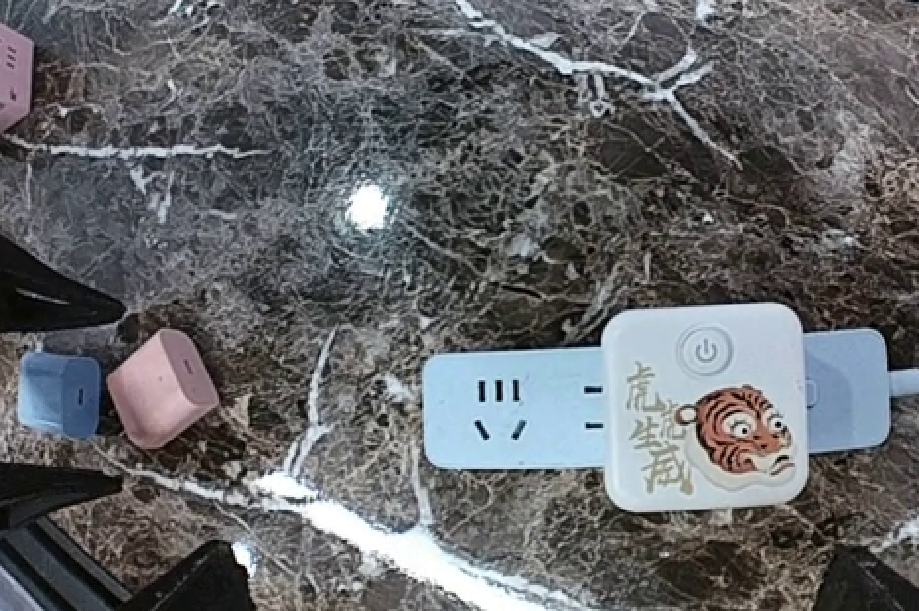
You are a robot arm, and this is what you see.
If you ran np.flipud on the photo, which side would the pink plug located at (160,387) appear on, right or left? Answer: left
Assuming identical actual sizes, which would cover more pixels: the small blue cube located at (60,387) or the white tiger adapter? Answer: the white tiger adapter
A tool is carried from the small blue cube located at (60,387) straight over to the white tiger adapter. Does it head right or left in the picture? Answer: right
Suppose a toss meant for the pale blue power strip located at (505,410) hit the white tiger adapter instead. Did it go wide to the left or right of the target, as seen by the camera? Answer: right
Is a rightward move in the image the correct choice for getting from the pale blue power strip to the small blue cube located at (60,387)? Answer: no
